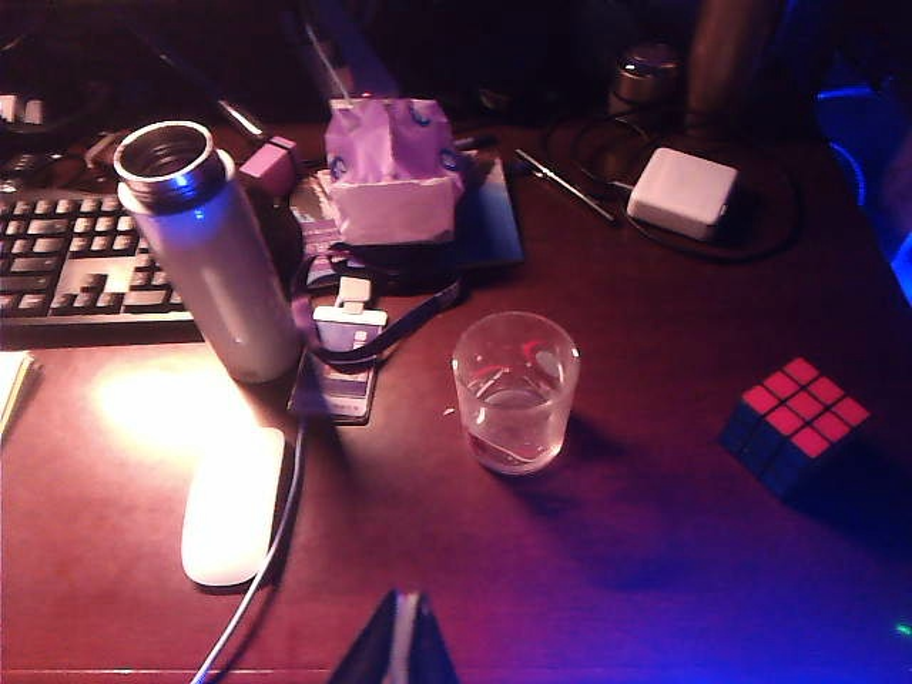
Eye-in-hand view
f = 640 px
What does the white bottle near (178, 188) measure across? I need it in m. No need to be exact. My estimate is 0.06 m.
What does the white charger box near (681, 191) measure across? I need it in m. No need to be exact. My estimate is 0.08 m.
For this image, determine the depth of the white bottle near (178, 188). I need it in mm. The depth is 372 mm.
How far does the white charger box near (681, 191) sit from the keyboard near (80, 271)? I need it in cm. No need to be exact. I get 53 cm.
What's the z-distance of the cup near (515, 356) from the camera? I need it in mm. The camera is 458 mm from the cup near (515, 356).
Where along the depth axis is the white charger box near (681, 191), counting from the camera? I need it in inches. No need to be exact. Maybe 23 in.
